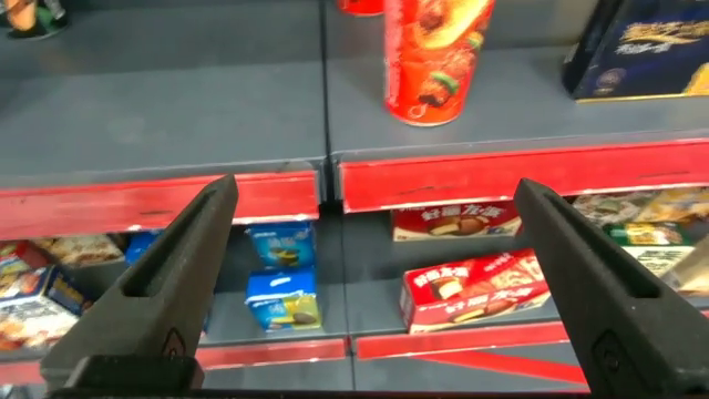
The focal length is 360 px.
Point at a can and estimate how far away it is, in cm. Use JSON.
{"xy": [434, 28], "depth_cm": 23.2}
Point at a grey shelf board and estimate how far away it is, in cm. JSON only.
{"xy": [168, 92], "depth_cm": 33.8}
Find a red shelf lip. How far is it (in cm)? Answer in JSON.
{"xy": [424, 181], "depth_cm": 27.9}
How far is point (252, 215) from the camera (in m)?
0.286
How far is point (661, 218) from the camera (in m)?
0.603
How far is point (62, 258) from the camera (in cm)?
63.4
